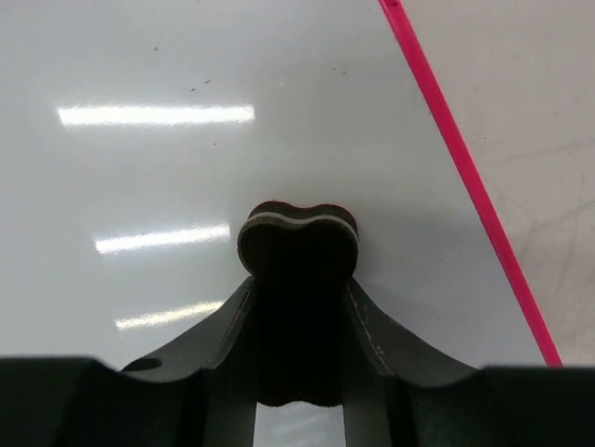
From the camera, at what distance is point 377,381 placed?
0.07 meters

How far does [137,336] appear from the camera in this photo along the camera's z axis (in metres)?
0.16

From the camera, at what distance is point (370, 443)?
0.07 metres

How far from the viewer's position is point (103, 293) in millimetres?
157

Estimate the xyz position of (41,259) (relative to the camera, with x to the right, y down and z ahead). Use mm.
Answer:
(-96, 14, 154)

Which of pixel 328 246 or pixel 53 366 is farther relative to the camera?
pixel 328 246

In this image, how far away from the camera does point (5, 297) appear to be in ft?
0.52

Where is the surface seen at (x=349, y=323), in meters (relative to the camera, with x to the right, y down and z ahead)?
(0.013, 0.025, 0.104)

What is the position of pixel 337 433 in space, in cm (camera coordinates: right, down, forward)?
(1.8, 9.3, 17.8)

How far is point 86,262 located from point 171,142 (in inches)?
2.21

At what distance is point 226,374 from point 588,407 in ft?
0.18

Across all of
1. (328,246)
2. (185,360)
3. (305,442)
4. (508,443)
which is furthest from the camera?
(305,442)

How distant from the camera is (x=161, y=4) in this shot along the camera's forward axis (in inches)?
5.24

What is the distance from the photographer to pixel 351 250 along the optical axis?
134 millimetres

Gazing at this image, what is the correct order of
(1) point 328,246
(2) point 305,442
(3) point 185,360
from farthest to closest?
(2) point 305,442
(1) point 328,246
(3) point 185,360

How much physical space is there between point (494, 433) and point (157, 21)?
0.469 feet

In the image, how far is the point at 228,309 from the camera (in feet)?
0.35

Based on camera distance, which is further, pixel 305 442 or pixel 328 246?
pixel 305 442

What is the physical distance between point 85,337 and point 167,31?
0.386 feet

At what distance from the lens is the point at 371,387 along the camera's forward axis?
70 millimetres

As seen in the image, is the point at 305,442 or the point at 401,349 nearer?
the point at 401,349

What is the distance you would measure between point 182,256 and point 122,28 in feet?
0.26

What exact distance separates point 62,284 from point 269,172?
0.296 ft
